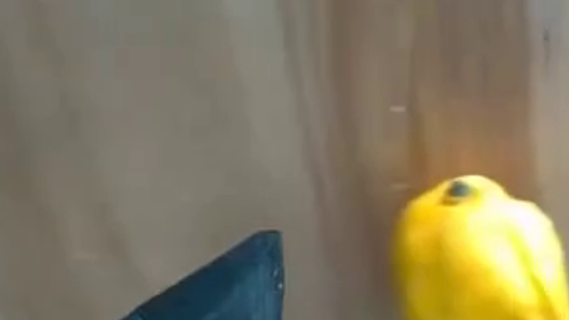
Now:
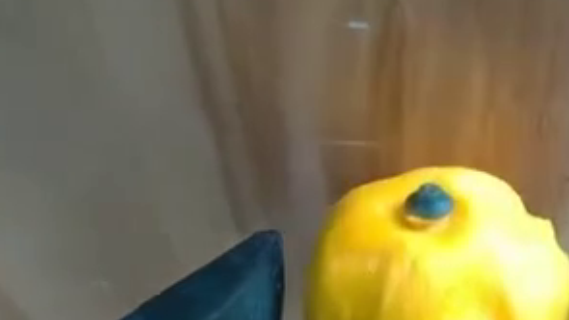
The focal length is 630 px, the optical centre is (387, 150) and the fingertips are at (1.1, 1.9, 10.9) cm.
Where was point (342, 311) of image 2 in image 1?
[421, 261]
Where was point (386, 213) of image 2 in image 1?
[434, 200]
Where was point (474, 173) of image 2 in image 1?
[479, 177]
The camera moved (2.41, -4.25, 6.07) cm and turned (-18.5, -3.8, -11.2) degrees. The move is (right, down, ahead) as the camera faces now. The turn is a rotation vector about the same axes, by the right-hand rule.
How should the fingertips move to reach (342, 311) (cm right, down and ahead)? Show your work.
Match in image 1: (421, 261)
Lens distortion: small
Without the rotation = (421, 261) rotated by (18.5, 3.8, 11.2) degrees = (461, 66)
Parallax in y = 66 - 311 = -245 px
Pixels from centre = 66 - 150 = -84 px
Depth = (focal length * move down - pixels from centre * move ahead) / parallax = (630 * (-4.25) - (-84) * 6.07) / (-245) = (-2677.5 - (-509.88)) / (-245) = -2167.62 / (-245) = 8.8 cm
Right of the camera = (x - centre x) * depth / focal length = (342 - 387) * 8.8 / 630 = -0.6 cm
Down from the camera = (y - centre y) * depth / focal length = (311 - 150) * 8.8 / 630 = 2.2 cm
From the fingertips = (right, down, depth) - fingertips = (-0.6, 2.2, 8.8) - (1.1, 1.9, 10.9) = (-1.7, 0.3, -2.1) cm
Between the fingers? yes
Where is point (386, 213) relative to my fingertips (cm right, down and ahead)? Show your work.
Match in image 1: (434, 200)
Lens distortion: small
Without the rotation = (434, 200) rotated by (18.5, 3.8, 11.2) degrees = (487, 7)
Parallax in y = 7 - 213 = -206 px
Pixels from centre = 7 - 150 = -143 px
Depth = (focal length * move down - pixels from centre * move ahead) / parallax = (630 * (-4.25) - (-143) * 6.07) / (-206) = (-2677.5 - (-868.01)) / (-206) = -1809.49 / (-206) = 8.8 cm
Right of the camera = (x - centre x) * depth / focal length = (386 - 387) * 8.8 / 630 = 0.0 cm
Down from the camera = (y - centre y) * depth / focal length = (213 - 150) * 8.8 / 630 = 0.9 cm
From the fingertips = (right, down, depth) - fingertips = (0.0, 0.9, 8.8) - (1.1, 1.9, 10.9) = (-1.1, -1.0, -2.1) cm
Between the fingers? maybe
